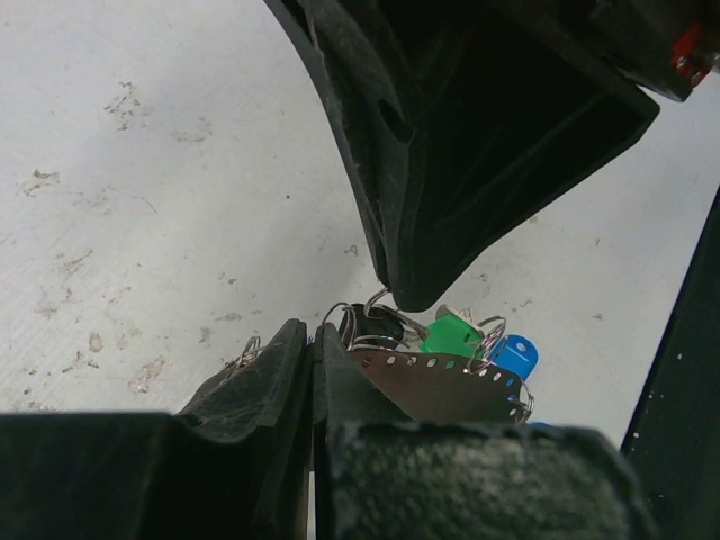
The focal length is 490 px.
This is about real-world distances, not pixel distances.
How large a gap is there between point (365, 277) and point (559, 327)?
0.115 metres

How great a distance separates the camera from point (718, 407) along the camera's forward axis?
11.04 inches

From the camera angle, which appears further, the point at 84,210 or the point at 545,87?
the point at 84,210

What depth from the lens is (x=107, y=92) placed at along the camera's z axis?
0.299 meters

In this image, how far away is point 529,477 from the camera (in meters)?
0.031

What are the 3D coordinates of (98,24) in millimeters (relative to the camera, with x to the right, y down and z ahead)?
(-178, -167, 319)

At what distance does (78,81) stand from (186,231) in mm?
130

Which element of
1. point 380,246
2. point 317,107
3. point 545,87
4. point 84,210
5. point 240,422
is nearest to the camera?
point 240,422

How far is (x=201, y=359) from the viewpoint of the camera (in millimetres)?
246

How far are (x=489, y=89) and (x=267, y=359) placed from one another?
0.239ft

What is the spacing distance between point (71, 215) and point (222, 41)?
157 millimetres

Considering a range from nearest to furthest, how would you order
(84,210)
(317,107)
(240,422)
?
(240,422) < (84,210) < (317,107)

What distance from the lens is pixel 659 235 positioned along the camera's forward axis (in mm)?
321

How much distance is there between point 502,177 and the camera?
0.115 m

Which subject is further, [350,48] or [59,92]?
[59,92]

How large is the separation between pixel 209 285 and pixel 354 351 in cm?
12.9

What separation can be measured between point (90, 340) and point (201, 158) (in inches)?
4.86

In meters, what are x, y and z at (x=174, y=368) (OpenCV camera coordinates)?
(-0.095, 0.050, 0.242)

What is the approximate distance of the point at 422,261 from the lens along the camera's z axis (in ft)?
0.421

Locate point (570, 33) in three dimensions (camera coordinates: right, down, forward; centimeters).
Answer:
(3.4, -3.8, 8.1)

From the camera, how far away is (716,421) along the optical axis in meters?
0.277

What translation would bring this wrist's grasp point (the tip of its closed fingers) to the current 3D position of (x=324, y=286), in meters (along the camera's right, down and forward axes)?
(-0.006, -0.010, 0.124)

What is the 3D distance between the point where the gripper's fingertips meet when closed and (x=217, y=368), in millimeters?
118

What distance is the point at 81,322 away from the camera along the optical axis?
24.3 centimetres

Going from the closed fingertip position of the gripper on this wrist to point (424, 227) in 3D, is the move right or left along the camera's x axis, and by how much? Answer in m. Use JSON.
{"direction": "right", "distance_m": 0.030}

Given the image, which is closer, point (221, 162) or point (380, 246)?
point (380, 246)

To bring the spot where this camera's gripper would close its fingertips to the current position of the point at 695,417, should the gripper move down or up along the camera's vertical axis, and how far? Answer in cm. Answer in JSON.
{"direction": "down", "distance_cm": 6.3}
